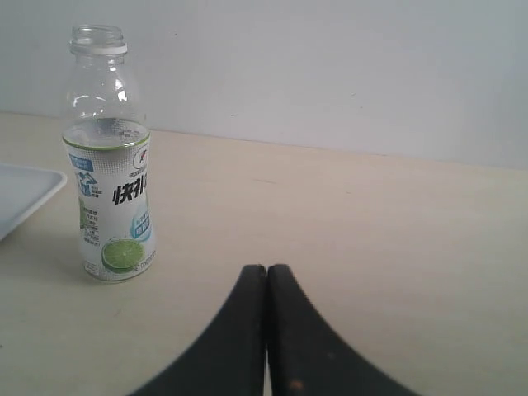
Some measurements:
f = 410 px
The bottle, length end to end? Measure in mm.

225

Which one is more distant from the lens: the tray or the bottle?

tray

